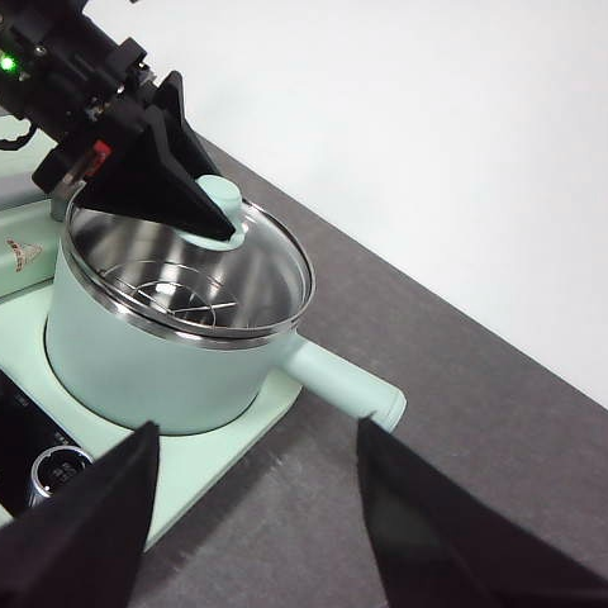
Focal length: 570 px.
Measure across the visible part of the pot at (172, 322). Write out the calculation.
Actual size ≈ 15.3 cm
Edges: (221, 178), (226, 423)
Apparent size = sqrt((226 - 221)^2 + (423 - 178)^2) = 245 px
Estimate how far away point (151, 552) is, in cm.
35.0
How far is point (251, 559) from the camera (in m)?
0.370
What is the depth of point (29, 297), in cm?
39.5
